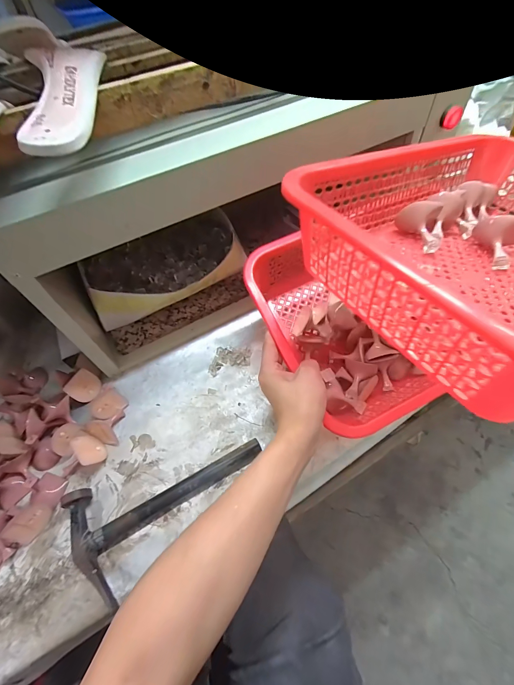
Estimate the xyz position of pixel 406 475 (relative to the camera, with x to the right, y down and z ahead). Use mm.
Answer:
(480, 426, 981)

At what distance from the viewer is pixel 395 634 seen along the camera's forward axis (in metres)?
0.79

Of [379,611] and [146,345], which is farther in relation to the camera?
[379,611]

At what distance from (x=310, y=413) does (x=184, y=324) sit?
0.975ft

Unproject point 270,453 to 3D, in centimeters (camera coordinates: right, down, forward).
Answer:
(1.4, 11.7, 32.5)

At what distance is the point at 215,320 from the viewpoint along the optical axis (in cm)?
54.7

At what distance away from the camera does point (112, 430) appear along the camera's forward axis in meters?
0.45

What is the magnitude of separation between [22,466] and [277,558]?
387mm

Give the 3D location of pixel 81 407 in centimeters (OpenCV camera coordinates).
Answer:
(-27.5, 10.1, 48.0)

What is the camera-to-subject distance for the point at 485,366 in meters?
0.19

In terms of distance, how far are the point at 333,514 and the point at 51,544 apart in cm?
78.3

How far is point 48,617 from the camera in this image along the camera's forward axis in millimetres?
347

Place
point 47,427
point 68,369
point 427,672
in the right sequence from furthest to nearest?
1. point 427,672
2. point 68,369
3. point 47,427

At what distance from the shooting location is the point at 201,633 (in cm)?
25.1

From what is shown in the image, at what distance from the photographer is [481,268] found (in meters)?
0.35

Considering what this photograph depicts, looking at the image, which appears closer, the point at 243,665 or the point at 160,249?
the point at 243,665

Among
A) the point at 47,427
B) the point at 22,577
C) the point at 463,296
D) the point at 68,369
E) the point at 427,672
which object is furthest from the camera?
the point at 427,672

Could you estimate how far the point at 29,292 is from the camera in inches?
13.51

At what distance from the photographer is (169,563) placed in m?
0.27

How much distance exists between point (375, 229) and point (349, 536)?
0.90 metres

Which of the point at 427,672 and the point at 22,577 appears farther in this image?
the point at 427,672

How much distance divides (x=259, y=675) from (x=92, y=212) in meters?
0.57

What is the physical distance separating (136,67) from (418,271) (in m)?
0.40
